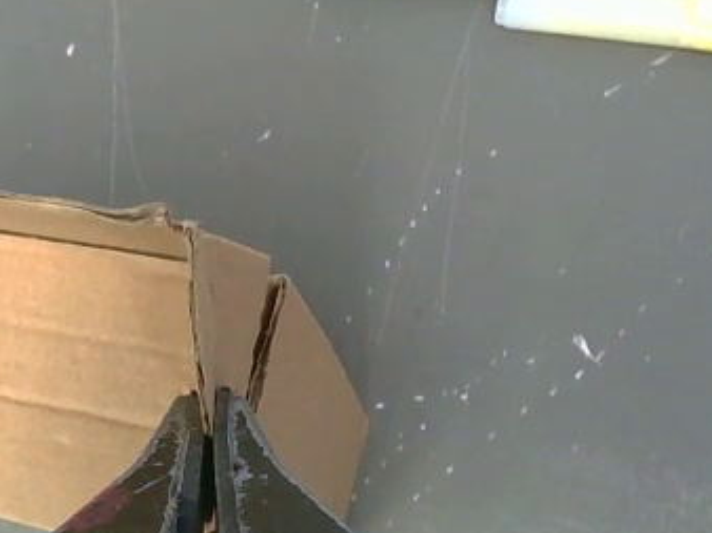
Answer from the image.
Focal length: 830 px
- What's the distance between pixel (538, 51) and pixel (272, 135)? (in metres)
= 0.117
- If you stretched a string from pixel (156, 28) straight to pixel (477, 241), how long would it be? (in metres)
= 0.182
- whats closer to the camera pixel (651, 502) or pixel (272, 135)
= pixel (651, 502)
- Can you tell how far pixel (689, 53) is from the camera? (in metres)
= 0.355
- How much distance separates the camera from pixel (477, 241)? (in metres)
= 0.348
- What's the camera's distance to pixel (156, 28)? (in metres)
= 0.391
